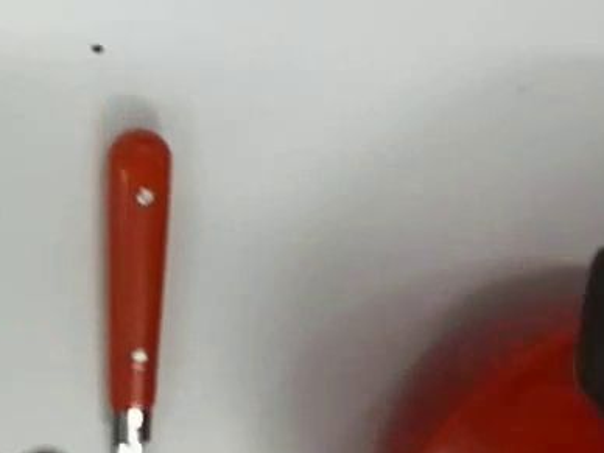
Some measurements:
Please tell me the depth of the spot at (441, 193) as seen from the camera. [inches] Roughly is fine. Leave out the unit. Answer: 14
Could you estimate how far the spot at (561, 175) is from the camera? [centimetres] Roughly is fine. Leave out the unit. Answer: 38
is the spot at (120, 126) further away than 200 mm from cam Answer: Yes.
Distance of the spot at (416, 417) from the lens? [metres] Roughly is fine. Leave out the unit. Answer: 0.35
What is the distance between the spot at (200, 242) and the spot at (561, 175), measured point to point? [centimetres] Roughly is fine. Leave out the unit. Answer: 12
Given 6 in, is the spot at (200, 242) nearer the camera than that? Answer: No.
